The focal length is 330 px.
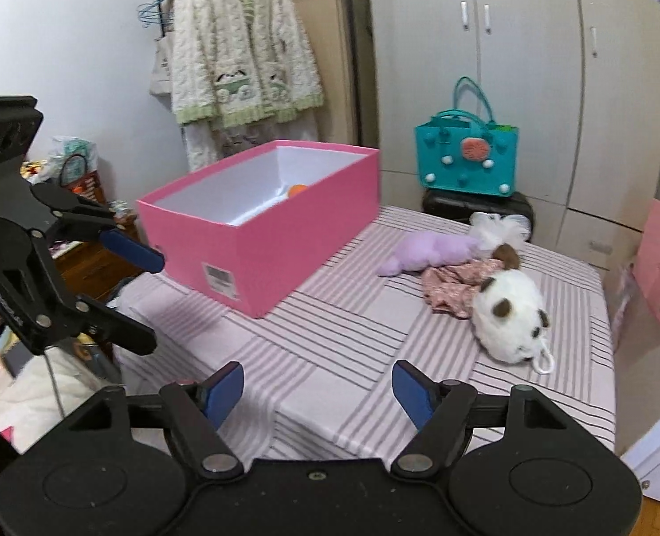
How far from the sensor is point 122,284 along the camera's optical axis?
103.8 centimetres

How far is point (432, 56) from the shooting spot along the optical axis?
88.7 centimetres

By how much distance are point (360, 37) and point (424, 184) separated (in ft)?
2.434

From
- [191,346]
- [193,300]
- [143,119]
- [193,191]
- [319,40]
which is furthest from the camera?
[143,119]

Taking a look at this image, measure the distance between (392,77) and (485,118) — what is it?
0.339m

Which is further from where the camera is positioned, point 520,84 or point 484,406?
point 520,84

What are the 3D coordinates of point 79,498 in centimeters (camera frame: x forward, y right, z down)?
(3.4, -4.3, 3.9)

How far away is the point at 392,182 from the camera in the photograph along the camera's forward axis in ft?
3.962

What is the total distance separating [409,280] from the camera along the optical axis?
1.262 ft

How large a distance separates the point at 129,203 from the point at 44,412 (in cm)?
118.2

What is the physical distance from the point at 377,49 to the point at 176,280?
101.5 cm

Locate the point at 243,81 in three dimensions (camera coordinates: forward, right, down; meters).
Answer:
(0.948, -0.277, -0.626)

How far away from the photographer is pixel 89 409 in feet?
0.206

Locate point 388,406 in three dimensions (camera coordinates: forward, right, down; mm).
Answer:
(246, 48, 110)

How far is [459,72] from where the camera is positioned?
0.877 meters

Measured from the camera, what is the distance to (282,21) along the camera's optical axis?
96.4 cm

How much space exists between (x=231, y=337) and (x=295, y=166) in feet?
1.170

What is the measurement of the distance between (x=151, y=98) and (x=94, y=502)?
1727mm

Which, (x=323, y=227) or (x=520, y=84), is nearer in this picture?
(x=323, y=227)

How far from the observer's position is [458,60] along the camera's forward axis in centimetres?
85.4

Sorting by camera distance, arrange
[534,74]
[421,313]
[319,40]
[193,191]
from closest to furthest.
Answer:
[421,313] → [193,191] → [534,74] → [319,40]

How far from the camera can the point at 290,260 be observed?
1.169ft

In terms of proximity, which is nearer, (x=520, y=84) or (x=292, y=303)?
(x=292, y=303)
